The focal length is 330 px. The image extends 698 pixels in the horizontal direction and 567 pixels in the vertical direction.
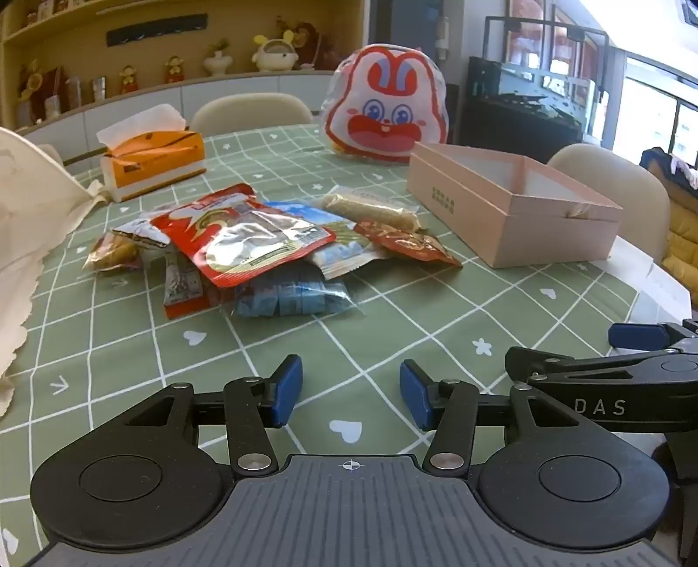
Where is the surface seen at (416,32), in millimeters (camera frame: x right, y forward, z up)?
(607, 2250, 2319)

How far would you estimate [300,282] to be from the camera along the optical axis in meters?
0.203

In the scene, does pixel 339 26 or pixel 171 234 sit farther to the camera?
pixel 339 26

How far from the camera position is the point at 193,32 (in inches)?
40.85

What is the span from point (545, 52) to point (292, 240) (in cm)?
361.7

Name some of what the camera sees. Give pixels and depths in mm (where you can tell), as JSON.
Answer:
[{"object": "pink box", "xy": [511, 210], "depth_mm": 237}, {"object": "rabbit-faced bag", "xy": [388, 114], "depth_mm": 479}, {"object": "orange tissue box", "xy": [153, 162], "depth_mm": 384}, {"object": "cream cloth", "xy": [31, 227]}]

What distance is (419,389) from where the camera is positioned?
110mm

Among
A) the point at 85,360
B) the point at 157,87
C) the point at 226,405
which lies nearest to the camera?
the point at 226,405

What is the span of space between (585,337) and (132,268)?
370mm

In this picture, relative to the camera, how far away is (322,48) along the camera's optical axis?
1378mm

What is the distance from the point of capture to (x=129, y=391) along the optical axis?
0.144 m

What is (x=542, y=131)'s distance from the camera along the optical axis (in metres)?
1.650

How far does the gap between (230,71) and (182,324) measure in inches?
60.76

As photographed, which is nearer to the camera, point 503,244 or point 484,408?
point 484,408

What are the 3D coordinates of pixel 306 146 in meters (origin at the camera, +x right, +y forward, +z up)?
(-0.085, 0.595, 0.277)

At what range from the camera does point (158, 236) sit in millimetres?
198

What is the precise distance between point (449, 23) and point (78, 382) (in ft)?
9.190

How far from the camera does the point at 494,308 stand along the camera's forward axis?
0.221 meters
